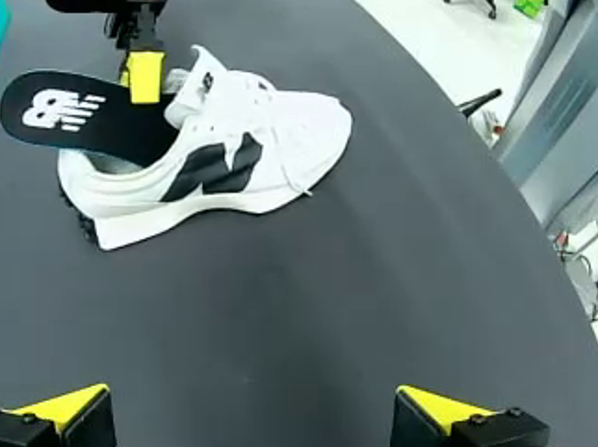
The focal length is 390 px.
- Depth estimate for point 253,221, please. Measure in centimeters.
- 37.3 cm.
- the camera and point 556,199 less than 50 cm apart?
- No.
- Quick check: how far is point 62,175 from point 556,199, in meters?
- 0.861 m.
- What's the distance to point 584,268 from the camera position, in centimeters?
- 94.3 cm.
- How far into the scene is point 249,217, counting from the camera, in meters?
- 0.374 m.
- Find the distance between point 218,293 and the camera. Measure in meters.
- 0.331 m.
